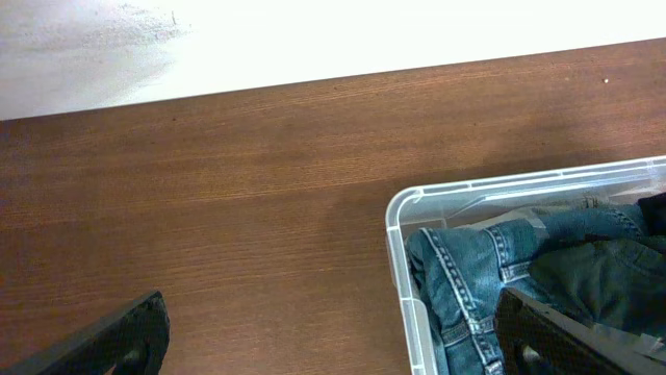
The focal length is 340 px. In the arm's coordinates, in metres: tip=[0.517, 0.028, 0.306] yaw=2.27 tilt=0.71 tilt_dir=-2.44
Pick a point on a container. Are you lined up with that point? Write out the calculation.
Container: at (452, 204)
Spot straight below the gripper: (331, 282)
Gap right in the picture ≈ 0.118 m
Gap up in the picture ≈ 0.076 m
Picture right, in the arm's axes = (cos(yaw), sin(yaw)) = (cos(2.27), sin(2.27)) = (-0.644, 0.765)
Picture up, in the arm's axes = (-sin(yaw), cos(yaw)) = (-0.765, -0.644)
Move = gap right × picture right + gap up × picture up = 0.118 × (-0.644, 0.765) + 0.076 × (-0.765, -0.644) = (-0.134, 0.041) m
Target = tip + move = (0.517, 0.028) + (-0.134, 0.041) = (0.383, 0.069) m
Length of the move = √((-0.134)² + 0.041²) = 0.140 m
Lined up (within 0.02 m)? 0.140 ≥ 0.02, so no
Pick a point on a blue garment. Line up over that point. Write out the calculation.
Blue garment: at (470, 261)
Spot straight below the gripper: (331, 282)
Gap right in the picture ≈ 0.125 m
Gap up in the picture ≈ 0.020 m
Picture right, in the arm's axes = (cos(yaw), sin(yaw)) = (cos(2.27), sin(2.27)) = (-0.644, 0.765)
Picture up, in the arm's axes = (-sin(yaw), cos(yaw)) = (-0.765, -0.644)
Move = gap right × picture right + gap up × picture up = 0.125 × (-0.644, 0.765) + 0.020 × (-0.765, -0.644) = (-0.096, 0.083) m
Target = tip + move = (0.517, 0.028) + (-0.096, 0.083) = (0.421, 0.111) m
Length of the move = √((-0.096)² + 0.083²) = 0.127 m
Lined up before moving (within 0.02 m)? 0.127 ≥ 0.02, so no
